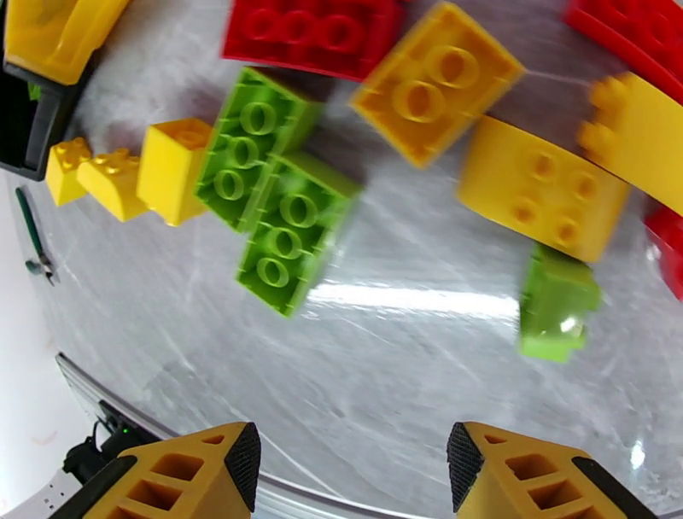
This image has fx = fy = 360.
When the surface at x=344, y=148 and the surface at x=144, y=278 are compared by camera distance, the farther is the surface at x=144, y=278.
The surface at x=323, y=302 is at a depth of 0.17 m.
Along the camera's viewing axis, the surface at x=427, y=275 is 0.15 m out.
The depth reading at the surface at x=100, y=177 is 0.16 m.
